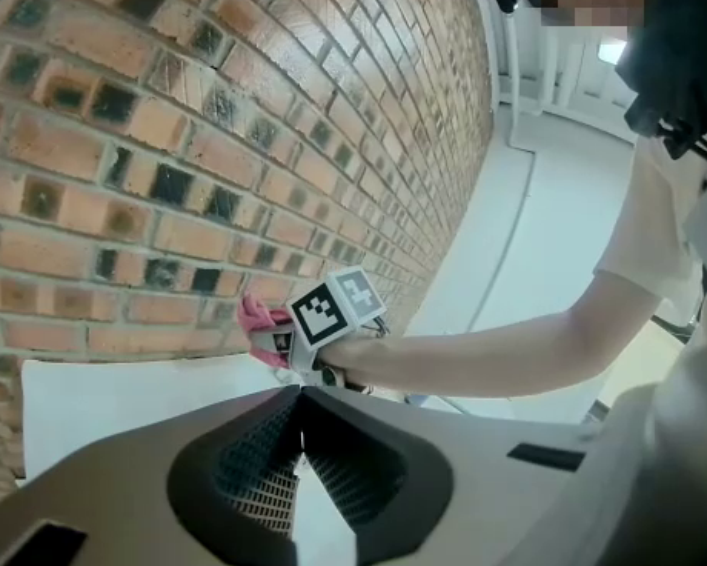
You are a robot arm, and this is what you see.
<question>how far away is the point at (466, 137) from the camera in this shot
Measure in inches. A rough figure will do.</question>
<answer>40 inches.</answer>
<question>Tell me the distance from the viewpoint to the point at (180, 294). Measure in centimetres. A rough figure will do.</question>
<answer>29 centimetres.</answer>
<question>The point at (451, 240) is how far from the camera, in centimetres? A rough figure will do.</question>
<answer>161 centimetres.</answer>
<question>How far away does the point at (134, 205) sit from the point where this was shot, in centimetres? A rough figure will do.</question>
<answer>19 centimetres.</answer>
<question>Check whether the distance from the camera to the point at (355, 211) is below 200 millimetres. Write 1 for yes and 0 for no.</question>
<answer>0</answer>
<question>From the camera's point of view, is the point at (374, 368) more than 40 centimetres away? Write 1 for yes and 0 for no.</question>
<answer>0</answer>
